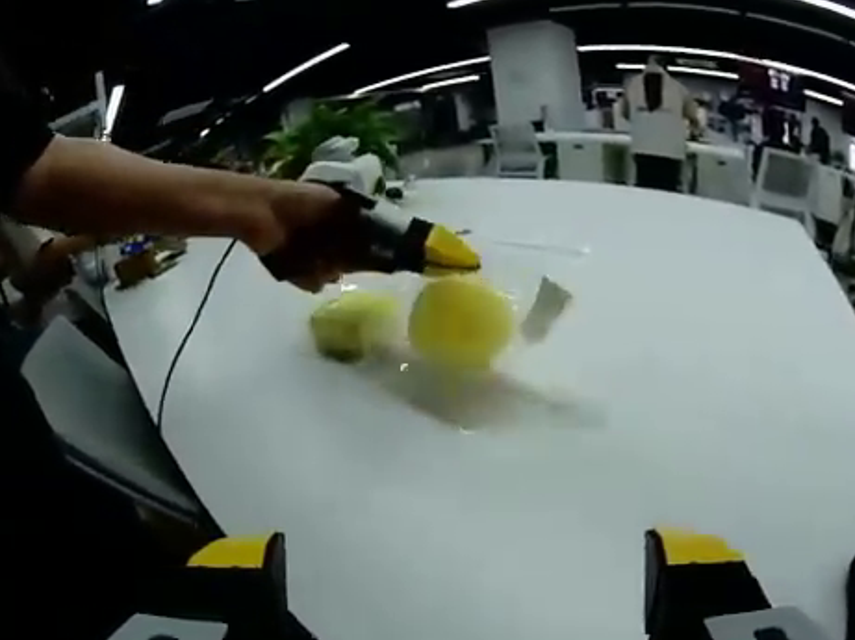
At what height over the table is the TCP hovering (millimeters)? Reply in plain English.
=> The tips are 95mm up.
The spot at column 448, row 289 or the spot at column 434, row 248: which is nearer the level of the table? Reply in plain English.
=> The spot at column 448, row 289 is lower.
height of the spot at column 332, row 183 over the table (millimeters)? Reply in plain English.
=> It's 181mm up.
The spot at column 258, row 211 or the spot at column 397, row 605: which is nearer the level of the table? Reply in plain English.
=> The spot at column 397, row 605 is lower.
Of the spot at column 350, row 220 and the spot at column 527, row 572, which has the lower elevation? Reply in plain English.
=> The spot at column 527, row 572 is lower.
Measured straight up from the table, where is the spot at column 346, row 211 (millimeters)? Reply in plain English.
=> It's 156mm up.
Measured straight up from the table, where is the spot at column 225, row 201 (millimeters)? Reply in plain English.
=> It's 197mm up.
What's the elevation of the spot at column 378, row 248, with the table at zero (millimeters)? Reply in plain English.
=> Its height is 120mm.
